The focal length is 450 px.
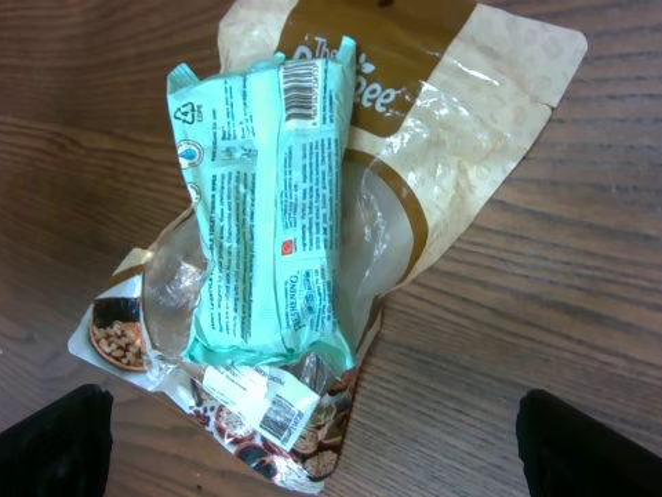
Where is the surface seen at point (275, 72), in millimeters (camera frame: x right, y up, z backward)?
(-21, 67, -171)

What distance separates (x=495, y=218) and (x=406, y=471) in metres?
0.117

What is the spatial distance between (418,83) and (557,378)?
0.121 m

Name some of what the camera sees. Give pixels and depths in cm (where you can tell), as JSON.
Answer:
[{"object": "clear nut packet", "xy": [282, 406]}, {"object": "mint-green packet", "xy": [262, 207], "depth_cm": 16.4}, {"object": "barcode", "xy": [299, 94], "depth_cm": 16.6}]

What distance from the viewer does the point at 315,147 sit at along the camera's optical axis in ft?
0.526

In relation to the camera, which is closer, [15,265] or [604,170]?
[604,170]

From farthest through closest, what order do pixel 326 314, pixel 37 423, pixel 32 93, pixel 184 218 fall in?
pixel 32 93 > pixel 184 218 > pixel 326 314 > pixel 37 423

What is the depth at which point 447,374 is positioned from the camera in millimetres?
187

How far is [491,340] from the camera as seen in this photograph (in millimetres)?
178

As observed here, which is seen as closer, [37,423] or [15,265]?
[37,423]

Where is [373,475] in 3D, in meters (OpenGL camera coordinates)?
(0.019, -0.104, -0.206)

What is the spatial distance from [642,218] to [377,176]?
0.301ft

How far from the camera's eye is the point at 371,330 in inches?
7.59

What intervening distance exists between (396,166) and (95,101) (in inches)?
9.09

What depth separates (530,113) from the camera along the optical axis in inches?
6.34

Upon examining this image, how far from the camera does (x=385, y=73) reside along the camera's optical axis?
0.171 meters

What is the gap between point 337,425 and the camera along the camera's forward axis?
203 millimetres

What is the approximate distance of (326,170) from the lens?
157mm
